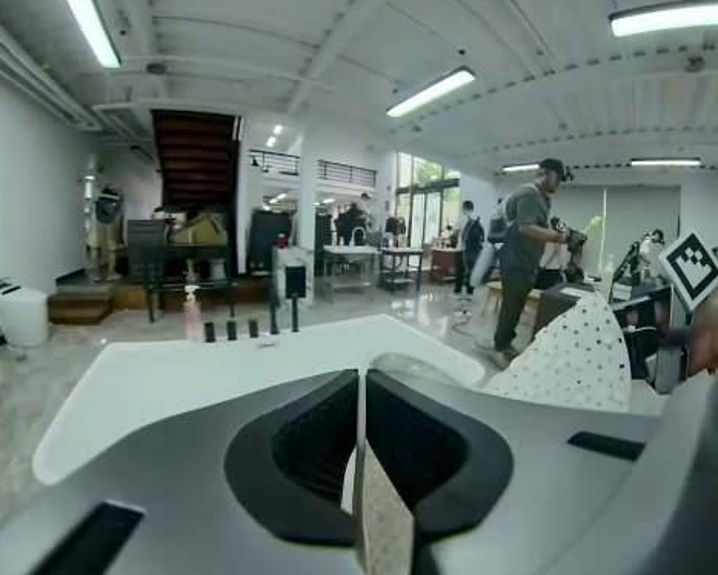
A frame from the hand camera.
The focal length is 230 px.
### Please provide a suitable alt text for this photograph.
A wide-angle view from behind a gripper shows a bright, high-ceilinged workspace with people standing among tables and equipment.

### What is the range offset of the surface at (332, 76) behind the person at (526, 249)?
0.63 metres

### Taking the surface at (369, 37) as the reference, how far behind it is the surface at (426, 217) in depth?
3.40 metres

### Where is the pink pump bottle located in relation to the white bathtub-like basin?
The pink pump bottle is at the far edge of the white basin, beside a row of dark fittings.

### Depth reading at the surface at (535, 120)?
2.46 metres

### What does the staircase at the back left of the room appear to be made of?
The staircase appears to be made of dark brown wood.

